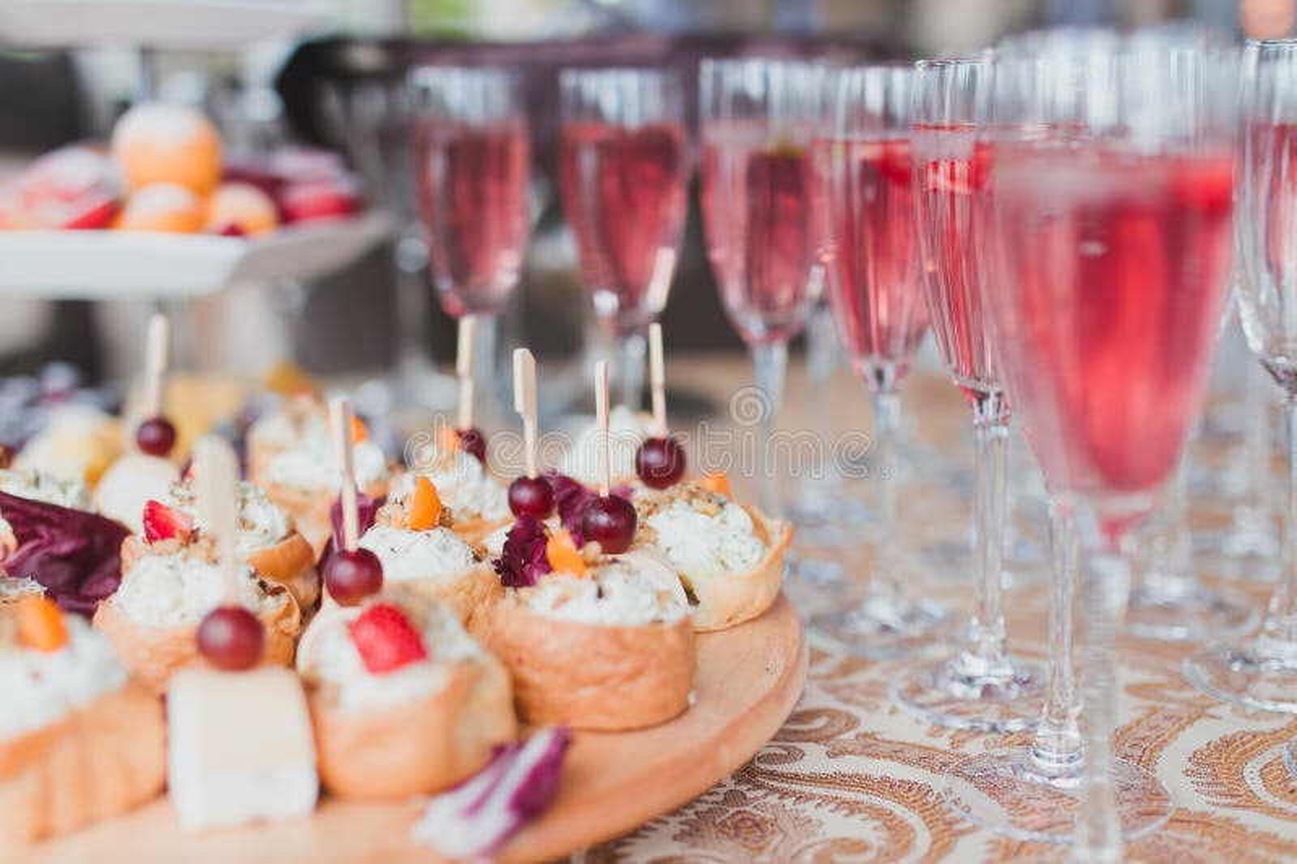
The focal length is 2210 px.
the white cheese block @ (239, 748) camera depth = 0.487 m
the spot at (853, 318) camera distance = 0.682 m
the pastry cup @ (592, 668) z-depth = 0.532 m
